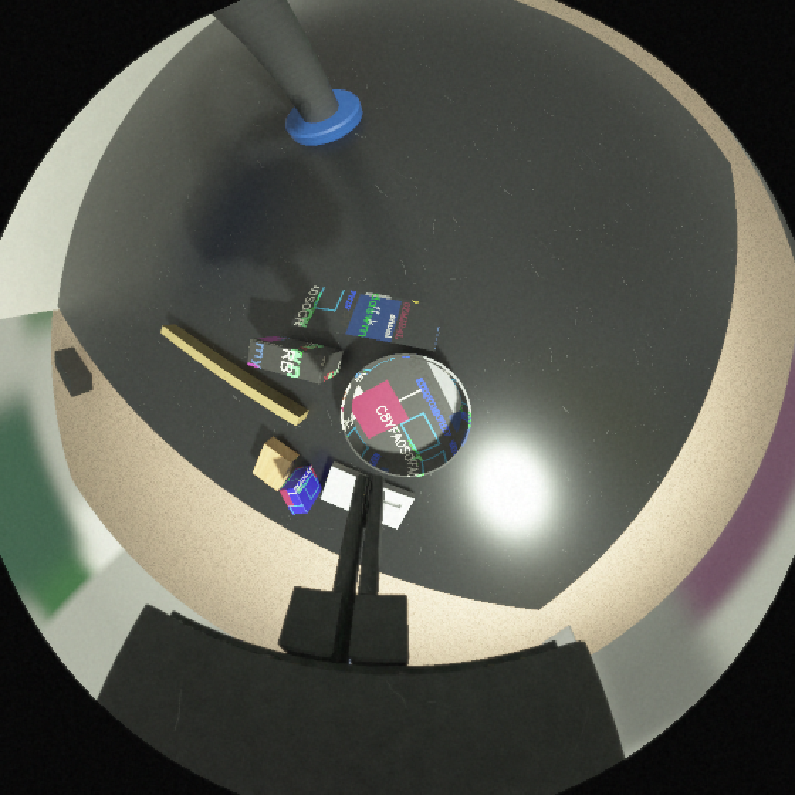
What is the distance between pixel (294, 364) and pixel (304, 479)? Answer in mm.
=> 133 millimeters
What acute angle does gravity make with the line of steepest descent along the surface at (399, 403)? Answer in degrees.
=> 90°
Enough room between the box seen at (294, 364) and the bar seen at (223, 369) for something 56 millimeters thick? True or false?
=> false
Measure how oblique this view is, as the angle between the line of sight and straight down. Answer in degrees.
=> 16°
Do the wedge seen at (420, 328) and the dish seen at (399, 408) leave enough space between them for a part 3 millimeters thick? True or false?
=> true
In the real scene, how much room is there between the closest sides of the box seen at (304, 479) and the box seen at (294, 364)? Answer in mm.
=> 114 millimeters
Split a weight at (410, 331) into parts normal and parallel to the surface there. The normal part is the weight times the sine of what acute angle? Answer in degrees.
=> 54°
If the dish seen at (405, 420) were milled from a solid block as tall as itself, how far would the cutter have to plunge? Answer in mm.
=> 21 millimeters
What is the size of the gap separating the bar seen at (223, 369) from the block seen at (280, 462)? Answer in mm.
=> 44 millimeters
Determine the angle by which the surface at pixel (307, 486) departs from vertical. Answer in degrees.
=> 0°
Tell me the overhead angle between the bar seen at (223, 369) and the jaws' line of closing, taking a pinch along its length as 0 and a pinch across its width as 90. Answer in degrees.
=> 29°
